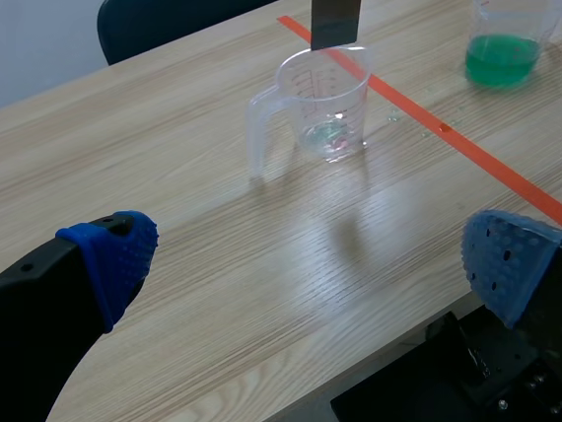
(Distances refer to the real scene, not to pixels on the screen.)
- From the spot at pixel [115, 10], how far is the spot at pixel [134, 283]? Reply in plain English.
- Approximately 67.5 cm.
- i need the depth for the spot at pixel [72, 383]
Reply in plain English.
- I'd say 30.0 cm.
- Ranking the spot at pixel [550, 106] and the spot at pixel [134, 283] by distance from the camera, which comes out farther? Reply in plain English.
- The spot at pixel [550, 106] is the farther one.
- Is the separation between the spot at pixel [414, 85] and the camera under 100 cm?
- yes
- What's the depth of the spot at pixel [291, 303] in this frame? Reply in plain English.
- I'd estimate 31.7 cm.
